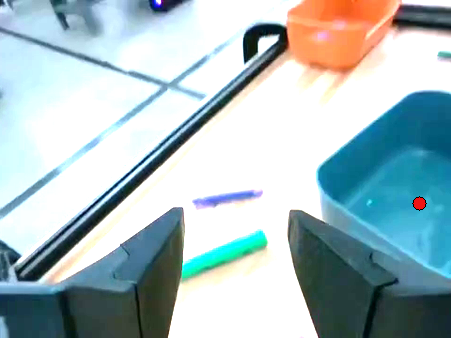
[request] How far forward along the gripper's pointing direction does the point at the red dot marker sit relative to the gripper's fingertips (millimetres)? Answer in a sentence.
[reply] In the pointing direction, the distance still to close between the jaws and the point at the red dot marker is 197 mm.
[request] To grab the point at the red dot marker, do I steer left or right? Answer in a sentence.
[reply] Horizontally, the point at the red dot marker is offset from the gripper to the right.
